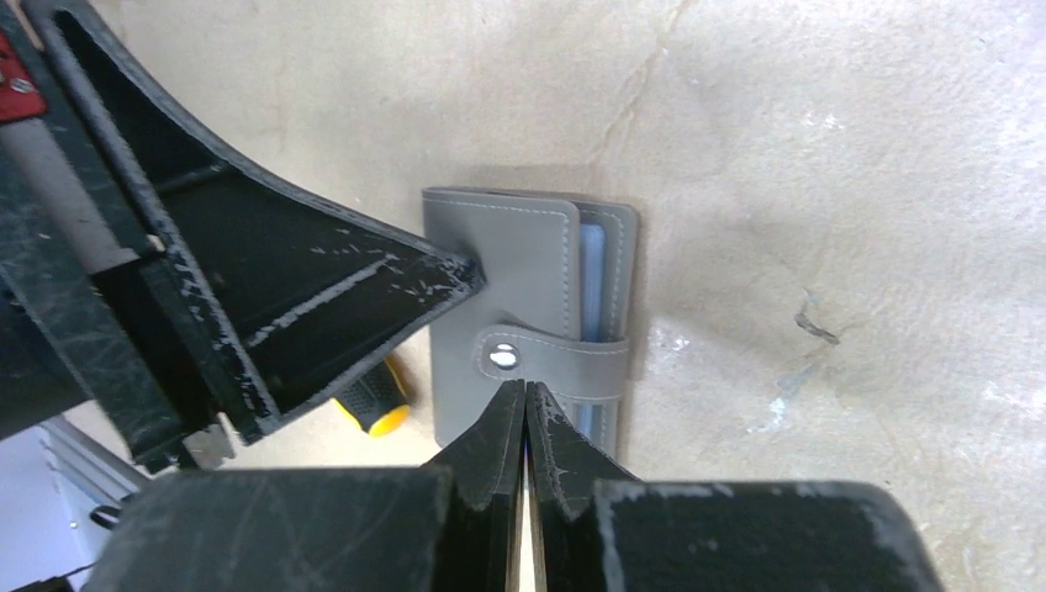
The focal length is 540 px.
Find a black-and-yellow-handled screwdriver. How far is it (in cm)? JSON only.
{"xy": [371, 401], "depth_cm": 23.0}
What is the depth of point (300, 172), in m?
0.25
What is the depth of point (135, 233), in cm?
10.5
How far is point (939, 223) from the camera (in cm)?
12.9
